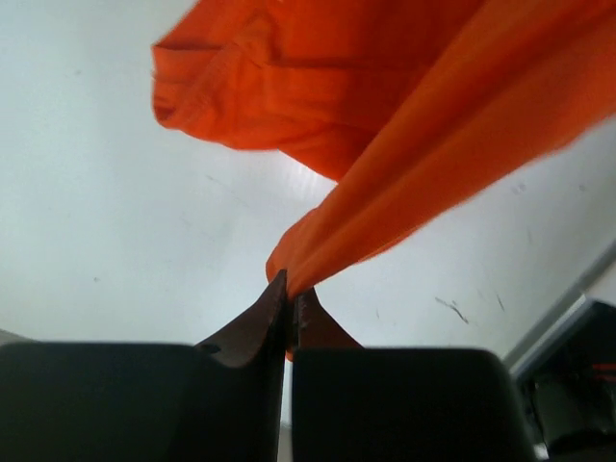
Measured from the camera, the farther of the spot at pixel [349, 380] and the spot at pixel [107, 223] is the spot at pixel [107, 223].
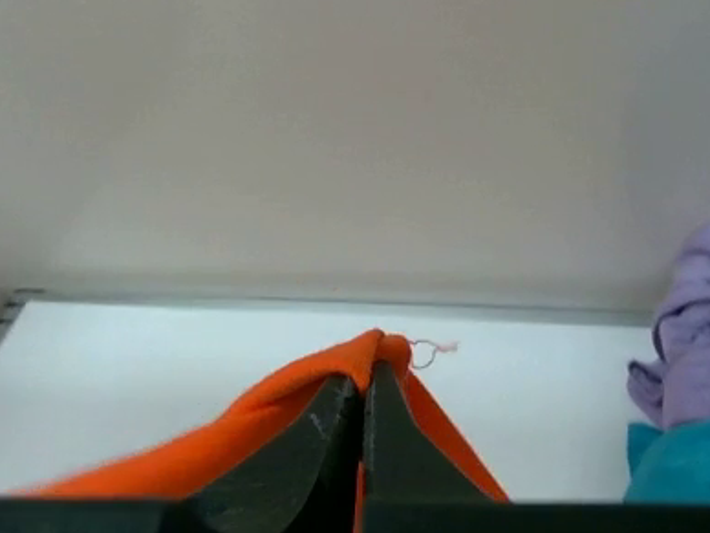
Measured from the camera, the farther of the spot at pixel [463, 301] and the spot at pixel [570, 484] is the spot at pixel [463, 301].
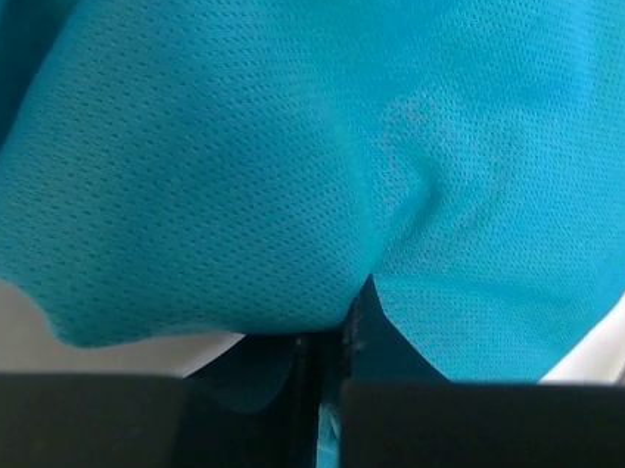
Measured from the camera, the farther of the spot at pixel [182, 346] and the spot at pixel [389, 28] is the spot at pixel [182, 346].
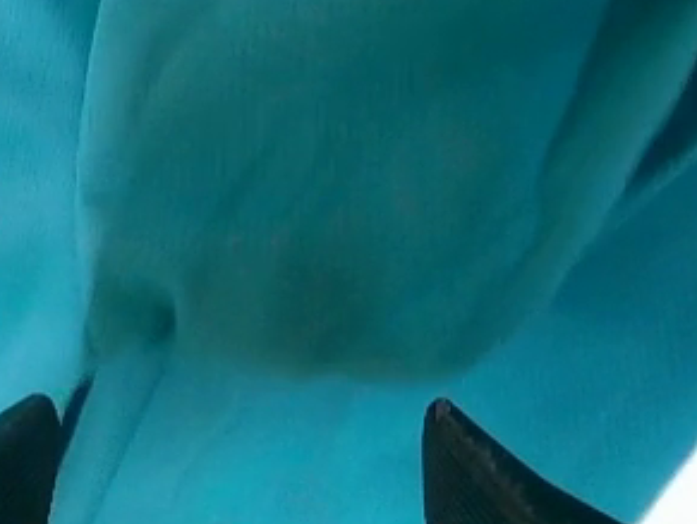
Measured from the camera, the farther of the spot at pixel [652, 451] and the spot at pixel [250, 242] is the spot at pixel [652, 451].
